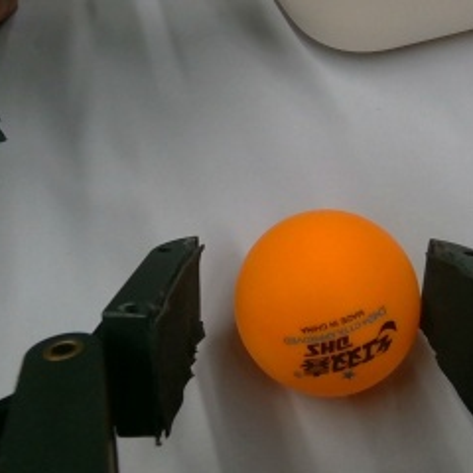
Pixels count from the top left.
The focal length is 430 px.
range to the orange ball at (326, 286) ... 3.1 in
